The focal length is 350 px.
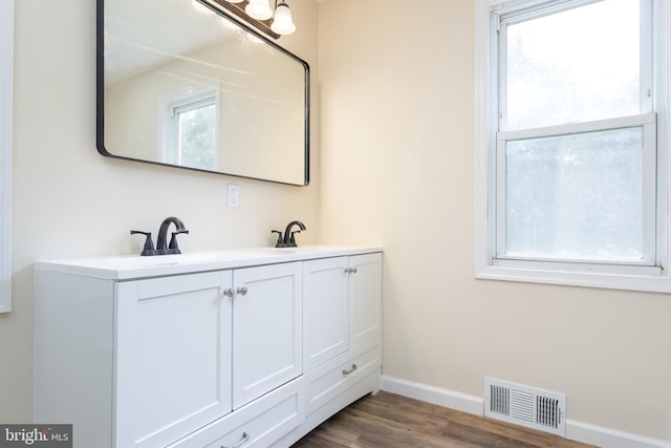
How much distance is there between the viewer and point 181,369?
109 centimetres

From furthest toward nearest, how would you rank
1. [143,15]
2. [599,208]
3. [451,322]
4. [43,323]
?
[451,322], [599,208], [143,15], [43,323]

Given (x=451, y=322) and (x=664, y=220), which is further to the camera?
(x=451, y=322)

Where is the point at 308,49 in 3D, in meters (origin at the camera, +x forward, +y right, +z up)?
(2.43, -0.18, 1.20)

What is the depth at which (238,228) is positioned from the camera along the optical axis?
1904 mm

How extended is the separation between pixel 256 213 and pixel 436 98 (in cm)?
124

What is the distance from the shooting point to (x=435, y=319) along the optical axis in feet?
6.73

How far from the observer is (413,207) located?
213cm

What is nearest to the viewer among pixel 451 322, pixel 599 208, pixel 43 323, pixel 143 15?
pixel 43 323

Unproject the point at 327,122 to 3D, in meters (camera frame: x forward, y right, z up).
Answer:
(2.46, -0.05, 0.71)

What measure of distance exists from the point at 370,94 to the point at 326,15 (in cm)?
72

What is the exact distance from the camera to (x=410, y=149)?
2.14 m

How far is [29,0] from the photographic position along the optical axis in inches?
46.0

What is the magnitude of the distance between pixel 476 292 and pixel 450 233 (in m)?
0.35

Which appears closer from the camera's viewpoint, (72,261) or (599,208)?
(72,261)

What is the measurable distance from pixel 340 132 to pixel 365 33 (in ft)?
2.14

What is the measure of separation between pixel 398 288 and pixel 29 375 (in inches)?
67.9

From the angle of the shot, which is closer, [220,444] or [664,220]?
[220,444]

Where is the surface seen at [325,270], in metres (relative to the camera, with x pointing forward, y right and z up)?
(1.75, -0.05, -0.23)

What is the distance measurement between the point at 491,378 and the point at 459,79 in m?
1.64

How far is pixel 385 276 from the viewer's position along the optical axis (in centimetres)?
222

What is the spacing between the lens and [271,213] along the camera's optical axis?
6.98 feet

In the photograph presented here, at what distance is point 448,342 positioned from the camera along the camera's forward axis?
6.61ft
